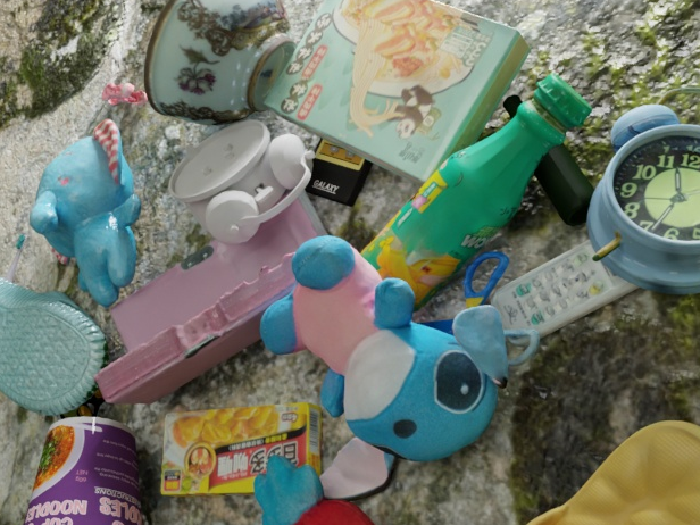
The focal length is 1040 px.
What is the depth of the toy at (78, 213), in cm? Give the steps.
Opposite edges: (105, 119), (105, 307)
Real size ≈ 18.8 cm
Size in pixels = 307 - 119 = 188 px
Depth = focal length × real size / size in pixels = 1040 × 18.8 / 188 = 104.0 cm
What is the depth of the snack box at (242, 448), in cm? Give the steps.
Opposite edges: (162, 456), (320, 444)
Real size ≈ 13.9 cm
Size in pixels = √((320 - 162)² + (456 - 444)²) = 158 px
Depth = focal length × real size / size in pixels = 1040 × 13.9 / 158 = 91.5 cm
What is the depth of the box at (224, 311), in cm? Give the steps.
Opposite edges: (305, 193), (106, 400)
Real size ≈ 25.7 cm
Size in pixels = √((305 - 106)² + (400 - 193)²) = 287 px
Depth = focal length × real size / size in pixels = 1040 × 25.7 / 287 = 93.1 cm
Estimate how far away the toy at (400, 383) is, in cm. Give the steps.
Opposite edges: (337, 236), (427, 460)
Real size ≈ 18.7 cm
Size in pixels = √((427 - 337)² + (460 - 236)²) = 241 px
Depth = focal length × real size / size in pixels = 1040 × 18.7 / 241 = 80.7 cm
